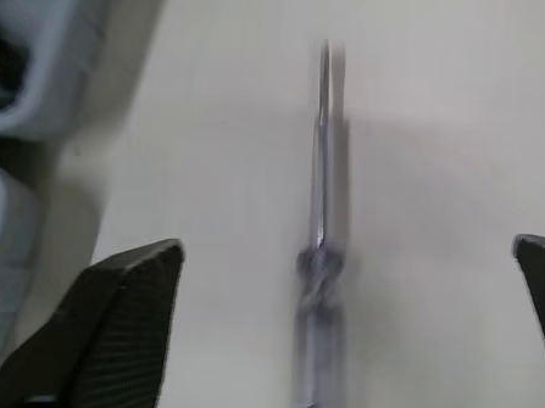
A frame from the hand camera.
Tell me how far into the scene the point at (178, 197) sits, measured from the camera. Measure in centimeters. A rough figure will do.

15 cm

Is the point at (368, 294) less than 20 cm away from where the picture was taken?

Yes

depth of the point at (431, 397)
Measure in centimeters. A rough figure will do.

12 cm

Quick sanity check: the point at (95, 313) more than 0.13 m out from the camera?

No

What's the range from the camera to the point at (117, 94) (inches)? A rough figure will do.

6 in

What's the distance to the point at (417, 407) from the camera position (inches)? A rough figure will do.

5 in

